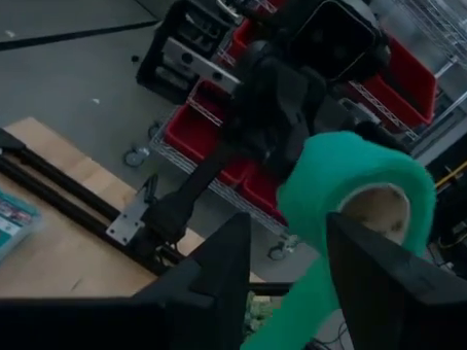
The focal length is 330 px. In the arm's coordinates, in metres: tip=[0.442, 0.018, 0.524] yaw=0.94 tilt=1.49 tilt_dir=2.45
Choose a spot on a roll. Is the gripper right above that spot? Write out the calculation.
Roll: pixel (351, 171)
Where the gripper would land: below the picture
Error right in the picture ≈ 0.015 m
Error up in the picture ≈ 0.023 m
Picture right, in the arm's axes = (cos(yaw), sin(yaw)) = (cos(0.94), sin(0.94)) = (0.590, 0.808)
Picture up, in the arm's axes = (-sin(yaw), cos(yaw)) = (-0.808, 0.590)
Move = error right * picture right + error up * picture up = 0.015 * (0.590, 0.808) + 0.023 * (-0.808, 0.590) = (-0.010, 0.026) m
Target = tip + move = (0.442, 0.018) + (-0.010, 0.026) = (0.432, 0.044) m
Length of the move = sqrt((-0.010)^2 + 0.026^2) = 0.028 m
Lined up (within 0.02 m)? 0.028 >= 0.02, so no
